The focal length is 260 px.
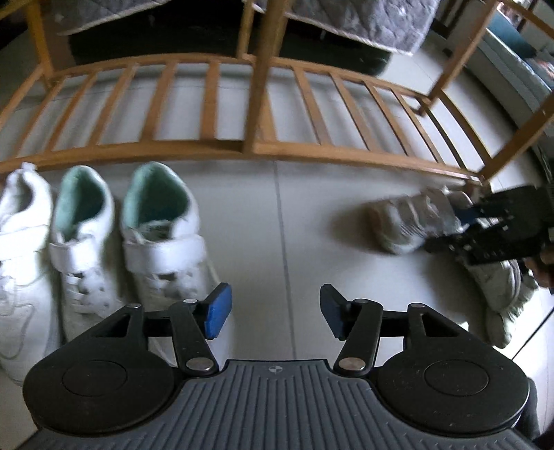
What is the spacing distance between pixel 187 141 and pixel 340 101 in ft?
1.01

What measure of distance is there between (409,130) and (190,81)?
41.1cm

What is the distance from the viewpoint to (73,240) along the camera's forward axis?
15.8 centimetres

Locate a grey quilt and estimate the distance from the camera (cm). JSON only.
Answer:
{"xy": [363, 21], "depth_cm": 29.7}

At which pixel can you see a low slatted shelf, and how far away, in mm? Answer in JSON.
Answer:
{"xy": [207, 114], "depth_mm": 277}

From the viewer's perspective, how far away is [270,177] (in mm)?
309

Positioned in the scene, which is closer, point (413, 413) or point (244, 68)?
point (413, 413)

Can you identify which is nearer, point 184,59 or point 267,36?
point 267,36

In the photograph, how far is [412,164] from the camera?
0.31 metres

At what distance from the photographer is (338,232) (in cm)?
29.6

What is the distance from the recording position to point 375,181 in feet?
1.14

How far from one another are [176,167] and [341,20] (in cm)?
34.2

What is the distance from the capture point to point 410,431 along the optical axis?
0.125ft

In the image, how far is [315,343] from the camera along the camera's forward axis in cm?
23.6

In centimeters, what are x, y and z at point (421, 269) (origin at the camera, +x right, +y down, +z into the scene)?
(18.6, 4.3, 29.9)

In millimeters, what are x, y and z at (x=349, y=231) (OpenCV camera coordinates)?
(85, -5, 299)

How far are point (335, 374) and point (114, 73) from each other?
0.55m

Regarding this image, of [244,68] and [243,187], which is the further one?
[244,68]

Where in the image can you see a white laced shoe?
(21,259)

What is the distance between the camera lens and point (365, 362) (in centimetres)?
6.3
